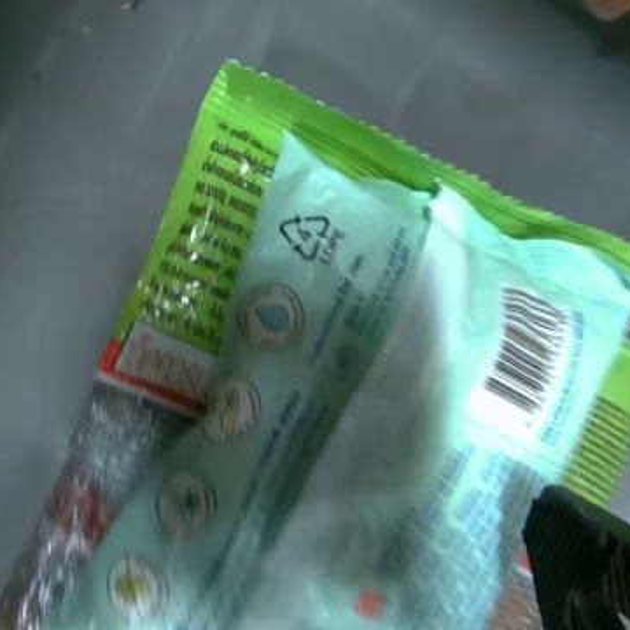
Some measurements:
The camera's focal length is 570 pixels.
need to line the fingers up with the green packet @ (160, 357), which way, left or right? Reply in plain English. Aligning the TCP with the green packet @ (160, 357) requires a shift to the left.
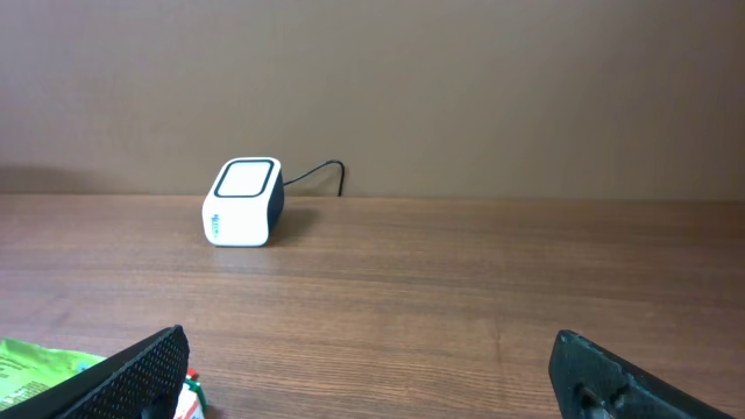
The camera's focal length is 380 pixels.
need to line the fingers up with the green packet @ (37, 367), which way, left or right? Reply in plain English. Aligning the TCP with the green packet @ (37, 367) requires a shift to the left.
